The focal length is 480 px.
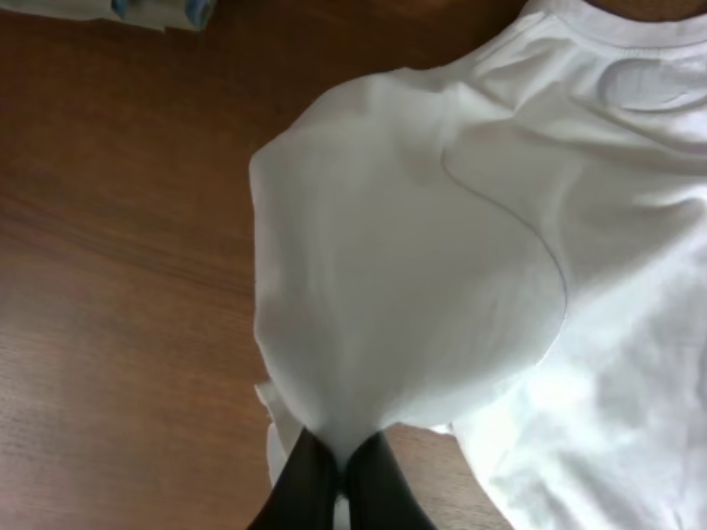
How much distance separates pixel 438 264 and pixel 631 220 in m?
0.128

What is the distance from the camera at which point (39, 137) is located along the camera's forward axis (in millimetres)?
273

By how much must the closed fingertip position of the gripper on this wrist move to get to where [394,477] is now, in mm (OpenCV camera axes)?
(8, -4, -28)

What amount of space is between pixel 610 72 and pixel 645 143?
50mm

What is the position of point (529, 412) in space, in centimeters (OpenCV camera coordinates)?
(12.3, 10.3, 33.3)

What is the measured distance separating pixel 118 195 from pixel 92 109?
0.165 ft

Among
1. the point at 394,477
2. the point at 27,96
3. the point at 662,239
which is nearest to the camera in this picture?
the point at 394,477

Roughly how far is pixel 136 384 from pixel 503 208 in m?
0.262

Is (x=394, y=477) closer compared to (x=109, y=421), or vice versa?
(x=394, y=477)

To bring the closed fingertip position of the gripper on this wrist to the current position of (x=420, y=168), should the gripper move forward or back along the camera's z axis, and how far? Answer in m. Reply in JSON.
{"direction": "forward", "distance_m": 0.200}

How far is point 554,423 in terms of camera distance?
1.099 ft

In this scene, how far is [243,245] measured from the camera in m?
0.296

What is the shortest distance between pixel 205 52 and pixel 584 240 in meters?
0.257

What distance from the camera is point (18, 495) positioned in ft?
1.038

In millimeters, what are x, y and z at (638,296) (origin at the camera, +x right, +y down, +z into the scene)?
(189, 21, 317)

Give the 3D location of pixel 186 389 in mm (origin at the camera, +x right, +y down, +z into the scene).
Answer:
(-110, 82, 312)

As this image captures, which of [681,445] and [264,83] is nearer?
[264,83]

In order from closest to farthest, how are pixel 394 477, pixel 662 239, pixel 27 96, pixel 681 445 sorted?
pixel 394 477 → pixel 27 96 → pixel 662 239 → pixel 681 445

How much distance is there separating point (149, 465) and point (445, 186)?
0.271 meters

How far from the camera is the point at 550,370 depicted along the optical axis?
324mm

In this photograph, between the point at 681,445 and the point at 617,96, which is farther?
the point at 681,445

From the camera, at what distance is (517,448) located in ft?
1.116

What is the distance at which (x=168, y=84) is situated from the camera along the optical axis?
10.79 inches

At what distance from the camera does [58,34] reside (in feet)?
0.863

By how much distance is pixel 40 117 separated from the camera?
0.888 ft

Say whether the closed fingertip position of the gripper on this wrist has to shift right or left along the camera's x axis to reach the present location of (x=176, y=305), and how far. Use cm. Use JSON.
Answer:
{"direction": "left", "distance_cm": 11.0}

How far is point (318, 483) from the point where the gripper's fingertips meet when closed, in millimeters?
30
